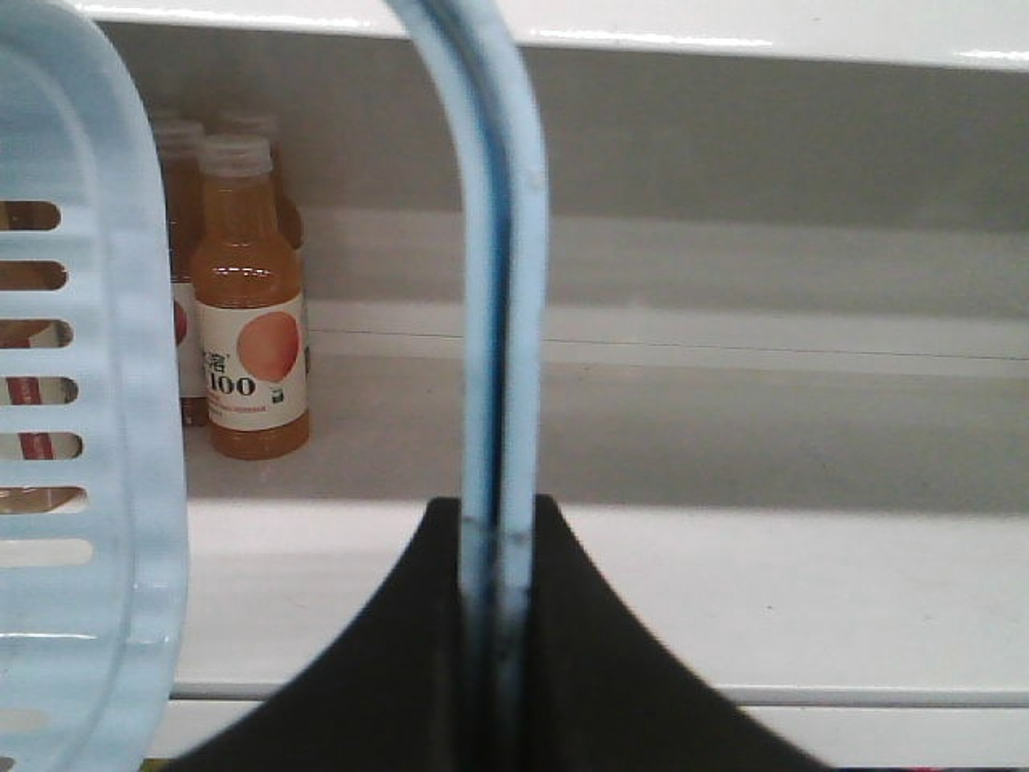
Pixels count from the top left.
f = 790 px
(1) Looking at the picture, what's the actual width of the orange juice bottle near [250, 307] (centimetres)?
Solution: 6.3
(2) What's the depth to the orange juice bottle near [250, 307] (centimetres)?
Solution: 49.2
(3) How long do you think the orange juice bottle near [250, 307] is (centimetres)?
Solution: 20.6
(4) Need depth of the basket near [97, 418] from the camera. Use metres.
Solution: 0.248
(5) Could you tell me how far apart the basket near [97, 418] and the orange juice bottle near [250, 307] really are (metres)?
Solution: 0.251
